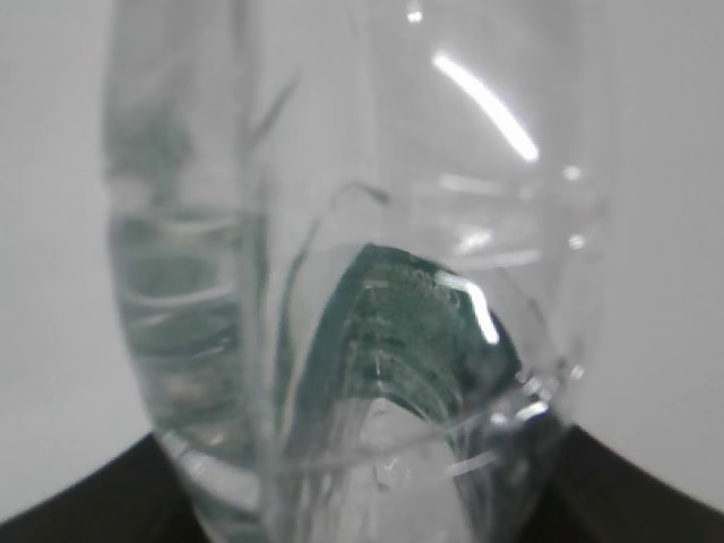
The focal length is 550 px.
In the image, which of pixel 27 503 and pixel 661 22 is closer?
pixel 27 503

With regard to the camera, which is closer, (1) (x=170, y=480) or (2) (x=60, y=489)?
(1) (x=170, y=480)

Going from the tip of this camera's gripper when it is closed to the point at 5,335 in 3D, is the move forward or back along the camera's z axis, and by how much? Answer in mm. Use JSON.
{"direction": "forward", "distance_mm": 128}

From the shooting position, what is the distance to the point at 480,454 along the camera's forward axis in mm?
105

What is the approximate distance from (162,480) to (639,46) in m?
0.37

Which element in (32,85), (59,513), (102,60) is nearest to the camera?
(59,513)

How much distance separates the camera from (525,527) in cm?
7.8

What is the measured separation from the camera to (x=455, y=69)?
0.35 m

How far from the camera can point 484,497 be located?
0.10 meters

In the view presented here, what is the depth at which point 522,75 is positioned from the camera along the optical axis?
13.80 inches

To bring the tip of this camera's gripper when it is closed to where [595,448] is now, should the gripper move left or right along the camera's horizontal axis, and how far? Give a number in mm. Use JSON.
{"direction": "right", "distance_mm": 33}

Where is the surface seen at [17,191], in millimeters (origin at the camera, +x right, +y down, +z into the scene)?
(-157, -27, 253)

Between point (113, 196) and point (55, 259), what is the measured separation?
53 millimetres

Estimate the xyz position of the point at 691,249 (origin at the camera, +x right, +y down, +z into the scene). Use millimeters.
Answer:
(195, -1, 334)

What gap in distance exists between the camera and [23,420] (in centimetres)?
26.2

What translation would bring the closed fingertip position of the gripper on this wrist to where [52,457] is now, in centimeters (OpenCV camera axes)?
(-15.8, 8.0, 16.4)

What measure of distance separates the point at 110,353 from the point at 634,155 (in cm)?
33.8

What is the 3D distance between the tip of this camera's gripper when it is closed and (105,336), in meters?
0.26

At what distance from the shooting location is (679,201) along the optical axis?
337 mm

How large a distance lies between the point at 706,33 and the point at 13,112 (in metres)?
0.38

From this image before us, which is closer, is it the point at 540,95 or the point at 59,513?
the point at 59,513

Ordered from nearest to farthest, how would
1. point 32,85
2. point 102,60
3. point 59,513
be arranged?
point 59,513, point 32,85, point 102,60

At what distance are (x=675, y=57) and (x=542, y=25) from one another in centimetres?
8.3

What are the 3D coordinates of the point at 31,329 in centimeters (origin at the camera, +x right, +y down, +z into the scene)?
(-15.8, 3.7, 26.6)

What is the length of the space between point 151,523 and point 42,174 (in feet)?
0.84

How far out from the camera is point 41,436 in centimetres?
27.6

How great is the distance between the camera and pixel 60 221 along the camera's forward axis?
0.28 meters
